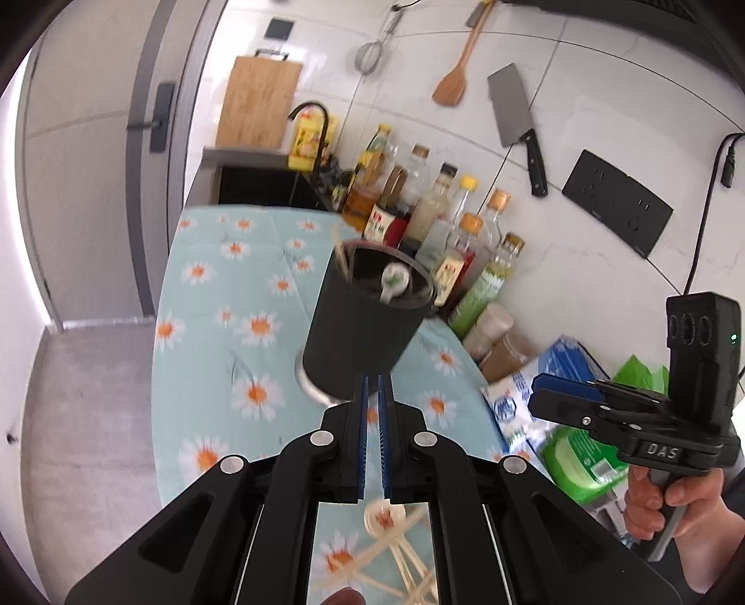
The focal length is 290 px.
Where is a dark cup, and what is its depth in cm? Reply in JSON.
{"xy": [358, 334], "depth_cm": 25.4}
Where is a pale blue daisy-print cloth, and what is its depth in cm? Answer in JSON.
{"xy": [244, 274], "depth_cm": 44.1}
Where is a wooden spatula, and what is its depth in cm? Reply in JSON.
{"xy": [448, 93], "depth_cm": 51.1}
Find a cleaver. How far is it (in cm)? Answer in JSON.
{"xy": [505, 84], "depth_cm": 38.2}
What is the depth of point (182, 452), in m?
0.21
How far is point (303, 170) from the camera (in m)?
0.98
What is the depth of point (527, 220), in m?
0.42
